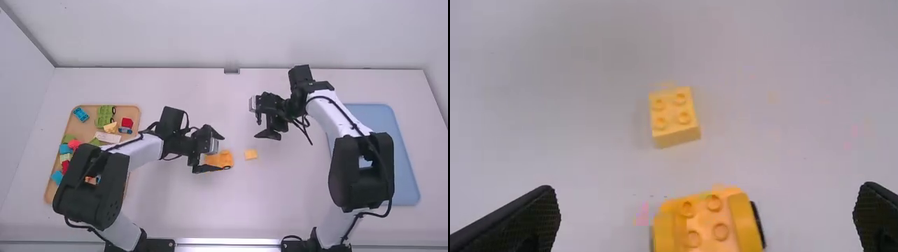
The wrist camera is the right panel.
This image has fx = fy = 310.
* **end effector to the yellow block located at (673, 117) axial (centimeters):** 11.6
* **required lateral move for the yellow block located at (673, 117):** left
